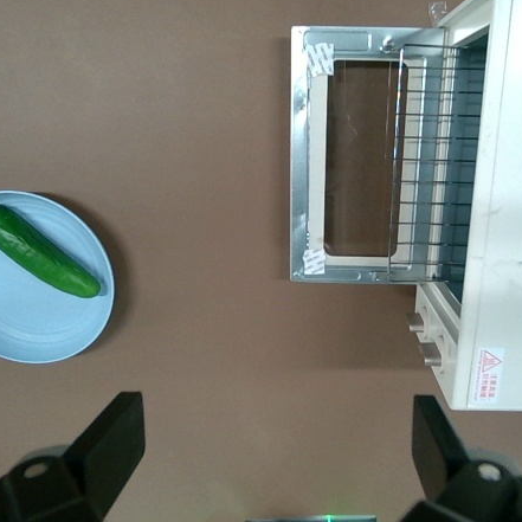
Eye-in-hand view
[request] Would you say the small white sticker at (319, 53) is less than 20 centimeters from the gripper's fingertips? True or false?
[reply] false
